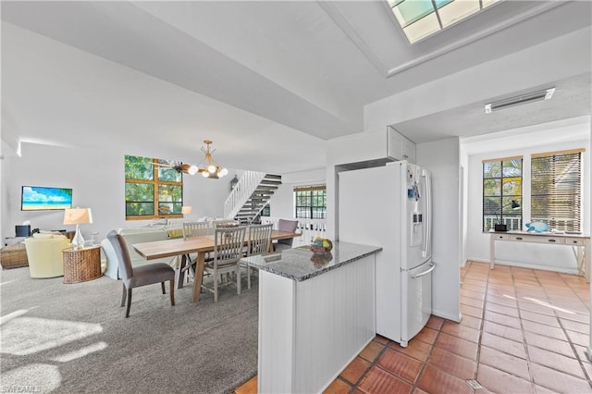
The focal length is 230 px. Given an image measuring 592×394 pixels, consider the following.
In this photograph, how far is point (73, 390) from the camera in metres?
1.61

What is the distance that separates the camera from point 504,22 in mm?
1336

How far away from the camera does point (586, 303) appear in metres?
2.91

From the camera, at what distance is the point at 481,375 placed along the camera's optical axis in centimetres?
176

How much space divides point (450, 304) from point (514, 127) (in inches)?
80.0

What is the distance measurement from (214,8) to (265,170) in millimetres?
6072

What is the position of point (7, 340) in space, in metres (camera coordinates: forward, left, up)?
(2.17, 2.75, -1.37)

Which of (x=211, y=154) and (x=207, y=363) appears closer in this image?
(x=207, y=363)

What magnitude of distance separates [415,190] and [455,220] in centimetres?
85

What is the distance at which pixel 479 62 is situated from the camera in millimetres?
1678

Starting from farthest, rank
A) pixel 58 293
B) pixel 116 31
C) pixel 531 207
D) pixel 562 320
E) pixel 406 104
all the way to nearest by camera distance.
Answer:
1. pixel 531 207
2. pixel 58 293
3. pixel 562 320
4. pixel 406 104
5. pixel 116 31

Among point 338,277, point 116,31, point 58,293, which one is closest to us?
point 116,31

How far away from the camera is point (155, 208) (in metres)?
7.99

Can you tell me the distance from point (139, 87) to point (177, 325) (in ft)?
8.30

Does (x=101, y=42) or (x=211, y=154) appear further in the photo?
(x=211, y=154)

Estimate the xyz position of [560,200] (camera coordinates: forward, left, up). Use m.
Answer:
(4.32, -5.03, -0.06)

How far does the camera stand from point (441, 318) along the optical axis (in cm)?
264

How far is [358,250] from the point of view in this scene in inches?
85.0

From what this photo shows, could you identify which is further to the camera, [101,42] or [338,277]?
[338,277]

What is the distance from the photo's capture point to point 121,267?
2.67 meters

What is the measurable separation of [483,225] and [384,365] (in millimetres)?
4813

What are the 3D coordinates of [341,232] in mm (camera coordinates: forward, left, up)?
(2607, -527, -410)

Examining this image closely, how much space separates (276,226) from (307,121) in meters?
5.95
